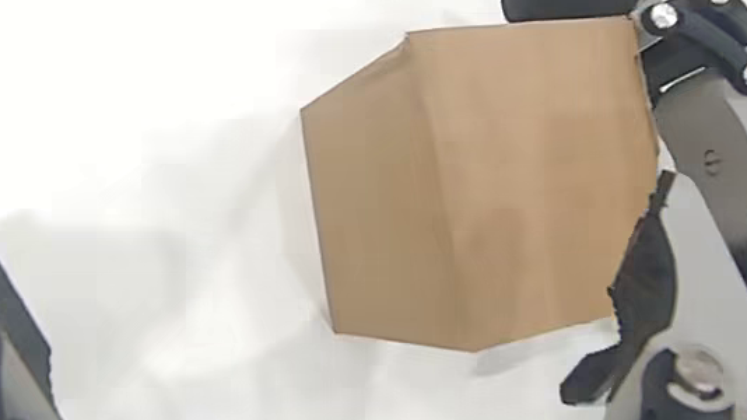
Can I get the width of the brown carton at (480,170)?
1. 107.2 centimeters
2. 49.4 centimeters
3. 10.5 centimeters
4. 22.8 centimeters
3. 10.5 centimeters

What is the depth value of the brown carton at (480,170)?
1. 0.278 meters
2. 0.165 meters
2. 0.165 meters

